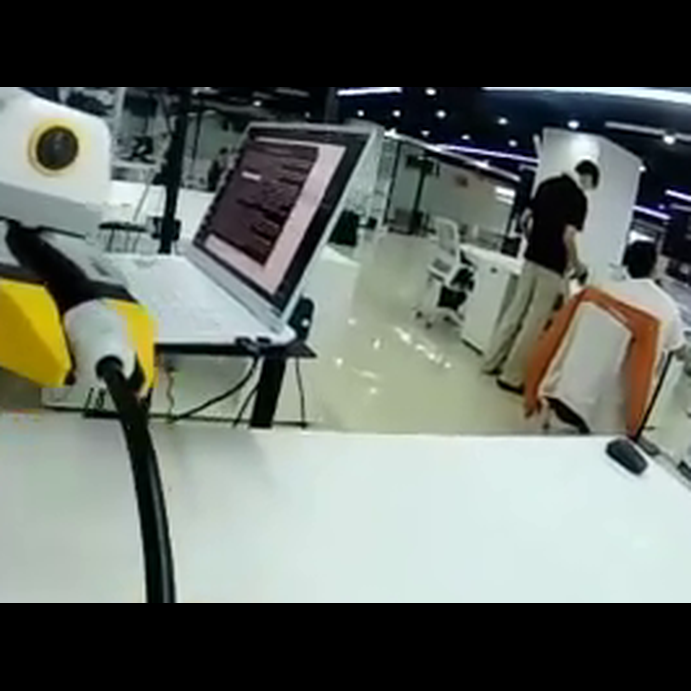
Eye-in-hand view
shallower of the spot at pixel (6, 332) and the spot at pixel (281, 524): The spot at pixel (6, 332)
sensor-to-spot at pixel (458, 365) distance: 3.871 m
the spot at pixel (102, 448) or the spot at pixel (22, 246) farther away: The spot at pixel (102, 448)
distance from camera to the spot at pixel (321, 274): 2.119 m
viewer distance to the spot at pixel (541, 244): 3.392 m
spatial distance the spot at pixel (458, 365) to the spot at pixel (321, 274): 2.016 m
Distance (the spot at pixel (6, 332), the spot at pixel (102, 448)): 0.437 m
